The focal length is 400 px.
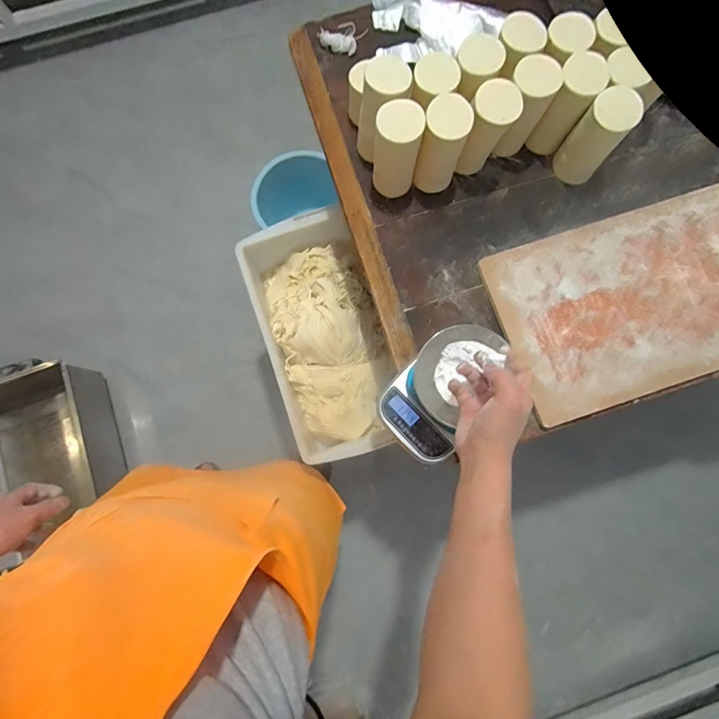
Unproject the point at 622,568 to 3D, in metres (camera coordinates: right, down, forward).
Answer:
(0.865, 0.687, 1.312)

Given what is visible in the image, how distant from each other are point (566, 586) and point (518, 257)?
1.20 m

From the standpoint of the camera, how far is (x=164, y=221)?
1610mm

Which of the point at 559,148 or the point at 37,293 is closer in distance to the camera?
the point at 559,148

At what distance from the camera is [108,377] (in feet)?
4.74

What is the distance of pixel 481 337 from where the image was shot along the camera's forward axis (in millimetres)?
578

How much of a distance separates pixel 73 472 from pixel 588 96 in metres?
1.67

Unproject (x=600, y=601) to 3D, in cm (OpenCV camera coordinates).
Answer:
(78.4, 78.8, 129.4)

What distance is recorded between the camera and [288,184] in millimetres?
1212

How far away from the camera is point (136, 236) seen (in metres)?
1.60

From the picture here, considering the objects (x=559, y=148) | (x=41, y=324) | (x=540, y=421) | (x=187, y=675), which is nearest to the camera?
(x=187, y=675)

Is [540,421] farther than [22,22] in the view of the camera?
No

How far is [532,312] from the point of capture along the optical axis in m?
0.67

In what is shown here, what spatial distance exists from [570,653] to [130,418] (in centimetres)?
165.6

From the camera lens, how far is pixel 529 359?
65.3cm

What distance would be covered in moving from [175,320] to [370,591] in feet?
3.95

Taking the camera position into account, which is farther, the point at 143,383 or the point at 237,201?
the point at 237,201

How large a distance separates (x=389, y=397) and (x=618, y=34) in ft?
2.16

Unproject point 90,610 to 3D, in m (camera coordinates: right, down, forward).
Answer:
(-0.176, 0.164, 0.260)

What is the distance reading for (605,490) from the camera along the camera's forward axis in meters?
1.36

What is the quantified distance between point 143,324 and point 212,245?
1.327 ft

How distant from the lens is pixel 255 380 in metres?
1.45

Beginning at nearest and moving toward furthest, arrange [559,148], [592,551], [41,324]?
1. [559,148]
2. [592,551]
3. [41,324]
